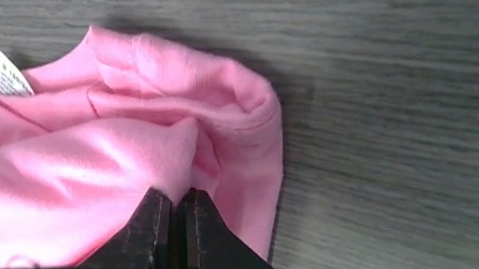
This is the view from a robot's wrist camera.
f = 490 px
- How far would my fingertips travel in a straight line to get to the pink cloth at pixel column 3, row 181? In centimetres, please. Reply in plain English.
- Estimated at 7.5 cm.
- Is the white label beyond where the jaws end up after a 3.8 cm advance along their pointing direction? True or false?
- True.
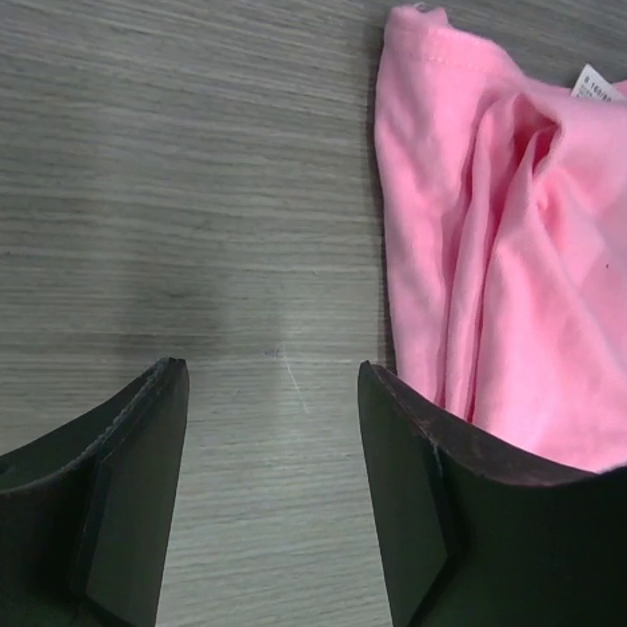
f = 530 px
- How far would my fingertips travel in a straight line to get to the white label? In centimetres, please. Reply in plain English.
- Estimated at 22.1 cm.
- Is the pink cloth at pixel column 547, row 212 beyond where the jaws end up after a 10 cm advance along their pointing direction? True or false?
- False.
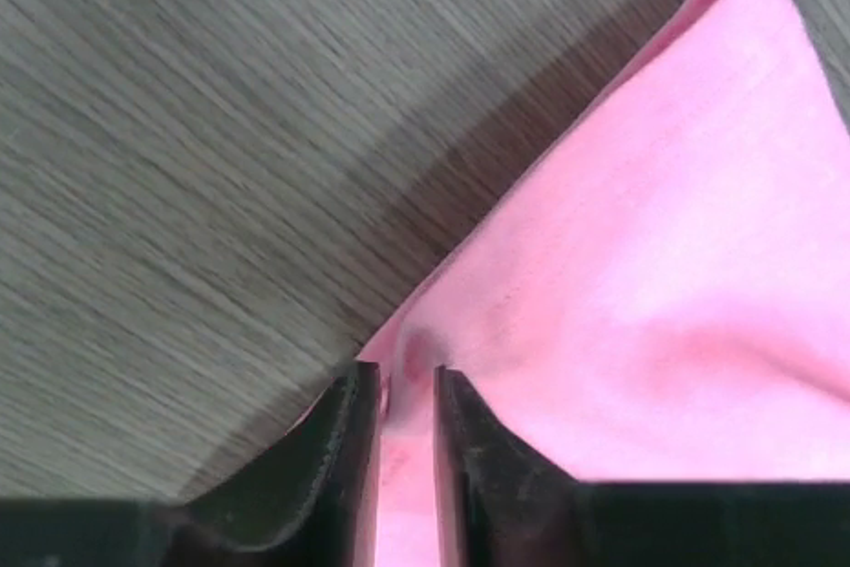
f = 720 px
- How far would my fingertips travel in a straight line to get to the pink cloth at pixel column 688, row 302? In centimetres, please. Reply in plain English.
- Estimated at 7.9 cm.
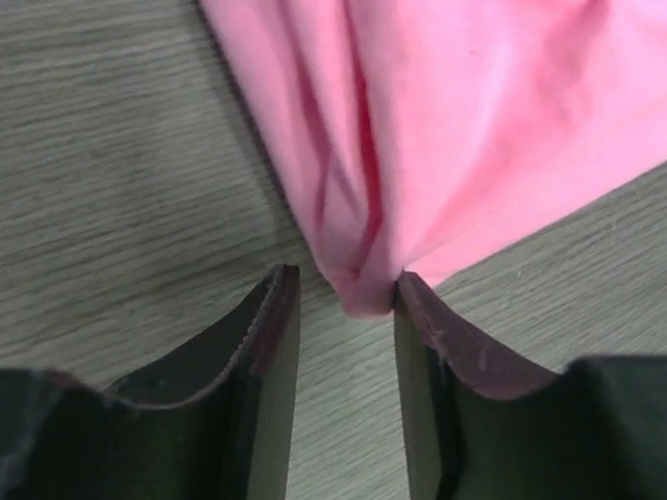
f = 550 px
- How far would my fingertips travel in a straight line to get to the pink cloth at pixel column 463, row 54? In centimetres, please. Reply in plain English.
- Estimated at 6.7 cm.
